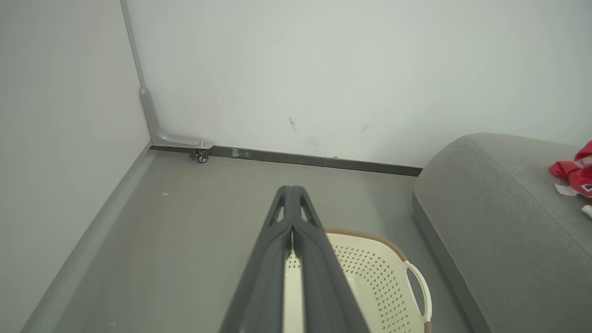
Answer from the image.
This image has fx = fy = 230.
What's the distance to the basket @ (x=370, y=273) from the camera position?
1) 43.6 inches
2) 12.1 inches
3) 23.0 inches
3
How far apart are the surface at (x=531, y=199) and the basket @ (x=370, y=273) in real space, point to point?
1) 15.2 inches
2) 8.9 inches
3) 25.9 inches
1
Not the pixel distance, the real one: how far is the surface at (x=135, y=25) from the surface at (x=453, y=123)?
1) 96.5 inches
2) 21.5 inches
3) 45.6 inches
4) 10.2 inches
3
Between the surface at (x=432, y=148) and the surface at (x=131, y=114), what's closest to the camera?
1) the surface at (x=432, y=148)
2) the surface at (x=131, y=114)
2
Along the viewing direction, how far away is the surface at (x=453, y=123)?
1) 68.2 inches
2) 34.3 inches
2
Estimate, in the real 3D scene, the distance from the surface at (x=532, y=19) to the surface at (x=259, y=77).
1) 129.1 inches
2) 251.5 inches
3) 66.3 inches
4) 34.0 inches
4
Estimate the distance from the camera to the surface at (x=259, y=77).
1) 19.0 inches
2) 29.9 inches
2
